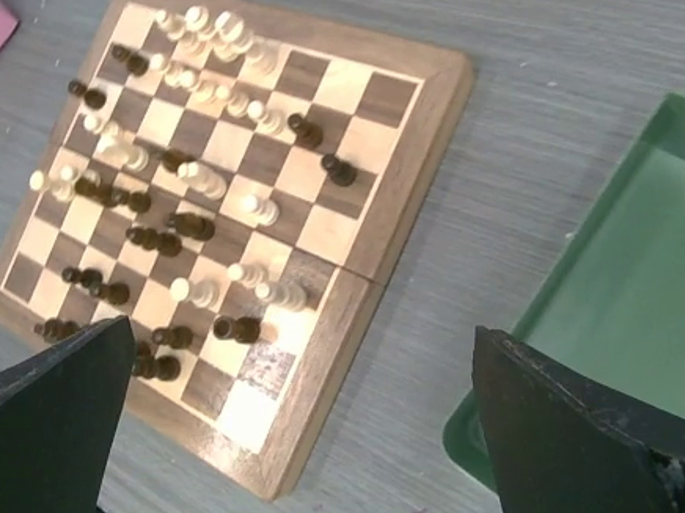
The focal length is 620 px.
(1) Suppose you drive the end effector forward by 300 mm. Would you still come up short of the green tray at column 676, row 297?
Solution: No
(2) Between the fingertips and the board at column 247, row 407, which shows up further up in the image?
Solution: The fingertips are further up in the image.
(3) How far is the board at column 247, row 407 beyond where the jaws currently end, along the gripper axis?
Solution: 89 mm more.
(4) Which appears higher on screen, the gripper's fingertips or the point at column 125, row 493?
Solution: The gripper's fingertips are higher in the photo.
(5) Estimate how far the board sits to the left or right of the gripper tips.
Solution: Just about 35 mm to the left.
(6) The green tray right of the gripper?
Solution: Yes
